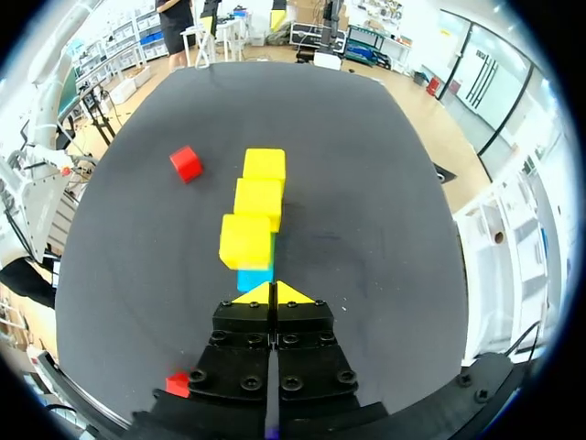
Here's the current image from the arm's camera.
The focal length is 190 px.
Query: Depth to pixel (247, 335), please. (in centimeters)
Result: 6.7
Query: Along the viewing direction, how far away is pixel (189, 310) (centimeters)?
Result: 16.7
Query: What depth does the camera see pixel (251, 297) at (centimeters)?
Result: 9.2
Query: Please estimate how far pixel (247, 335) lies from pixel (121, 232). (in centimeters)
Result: 24.4
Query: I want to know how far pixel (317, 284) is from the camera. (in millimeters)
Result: 188
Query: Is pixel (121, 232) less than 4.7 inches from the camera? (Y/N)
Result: N
